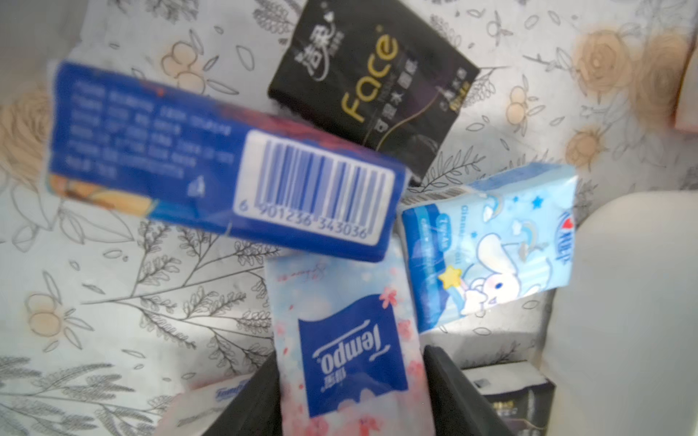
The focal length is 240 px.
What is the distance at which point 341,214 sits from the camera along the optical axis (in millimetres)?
59

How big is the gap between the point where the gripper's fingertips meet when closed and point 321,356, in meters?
0.02

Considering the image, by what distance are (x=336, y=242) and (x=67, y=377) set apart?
0.14 meters

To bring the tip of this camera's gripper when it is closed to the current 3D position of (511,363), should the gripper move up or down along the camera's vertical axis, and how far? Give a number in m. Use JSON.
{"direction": "down", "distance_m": 0.026}

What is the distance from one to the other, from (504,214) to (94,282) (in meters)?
0.16

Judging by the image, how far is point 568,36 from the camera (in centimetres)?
11.5

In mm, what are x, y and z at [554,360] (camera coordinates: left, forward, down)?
(-107, 130, 71)

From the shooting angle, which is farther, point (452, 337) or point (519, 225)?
point (452, 337)

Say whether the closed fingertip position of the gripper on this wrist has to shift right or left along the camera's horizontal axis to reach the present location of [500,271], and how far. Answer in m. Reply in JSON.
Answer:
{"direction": "right", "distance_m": 0.057}

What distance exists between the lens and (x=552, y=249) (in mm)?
97

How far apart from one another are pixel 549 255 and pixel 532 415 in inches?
3.24

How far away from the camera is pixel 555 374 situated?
5.04 inches

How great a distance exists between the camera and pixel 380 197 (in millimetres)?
60

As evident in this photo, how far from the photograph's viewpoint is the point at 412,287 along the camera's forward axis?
0.10 meters

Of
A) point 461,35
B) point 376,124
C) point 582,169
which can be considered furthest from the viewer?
point 582,169

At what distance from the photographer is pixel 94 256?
3.83 inches

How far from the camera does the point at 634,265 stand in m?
0.10

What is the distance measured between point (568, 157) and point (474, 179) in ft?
0.17

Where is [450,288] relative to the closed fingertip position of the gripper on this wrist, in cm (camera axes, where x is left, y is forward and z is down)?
(-3.8, 0.0, -2.5)

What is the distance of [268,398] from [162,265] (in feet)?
0.23

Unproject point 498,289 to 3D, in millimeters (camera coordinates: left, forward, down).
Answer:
(-58, 98, 26)

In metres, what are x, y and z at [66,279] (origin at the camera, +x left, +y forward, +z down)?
(0.113, 0.097, 0.022)

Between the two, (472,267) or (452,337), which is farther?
(452,337)

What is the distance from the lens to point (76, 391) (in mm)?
105

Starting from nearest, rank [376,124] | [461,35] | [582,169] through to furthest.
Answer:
[376,124], [461,35], [582,169]

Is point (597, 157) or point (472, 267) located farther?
point (597, 157)

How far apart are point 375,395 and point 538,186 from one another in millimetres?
90
